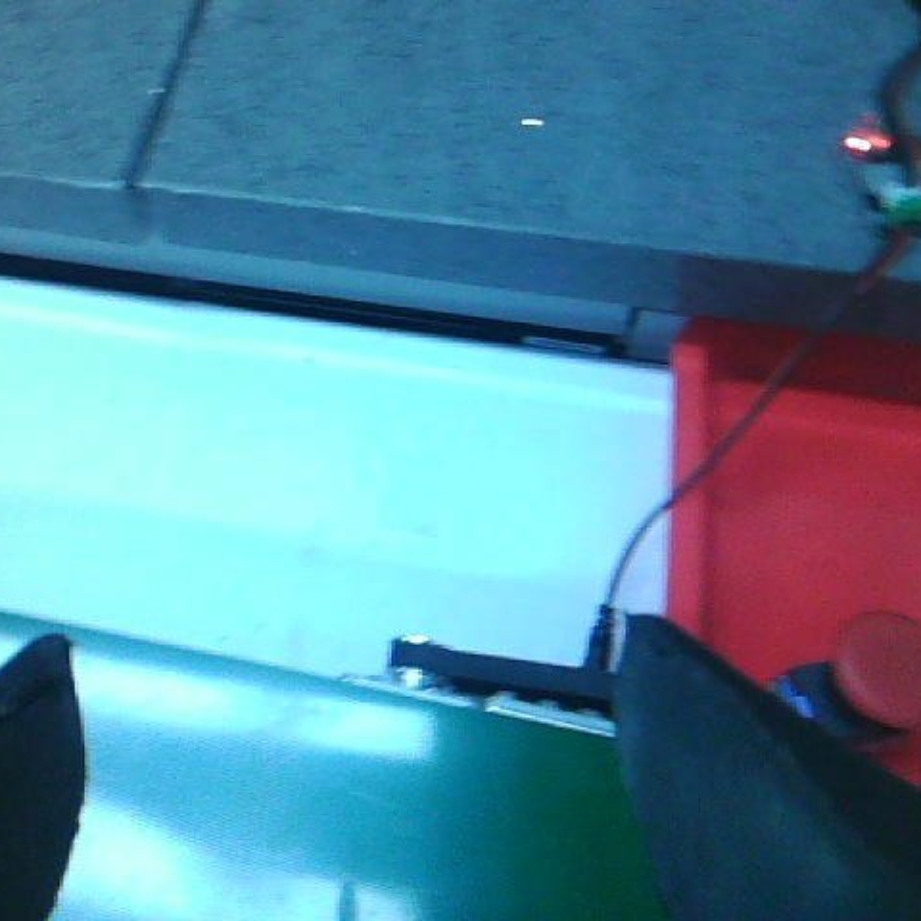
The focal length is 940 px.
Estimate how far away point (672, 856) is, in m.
0.101
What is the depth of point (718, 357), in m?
0.429
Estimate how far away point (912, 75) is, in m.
0.399
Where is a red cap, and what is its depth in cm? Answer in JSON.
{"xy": [897, 670], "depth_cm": 30.8}
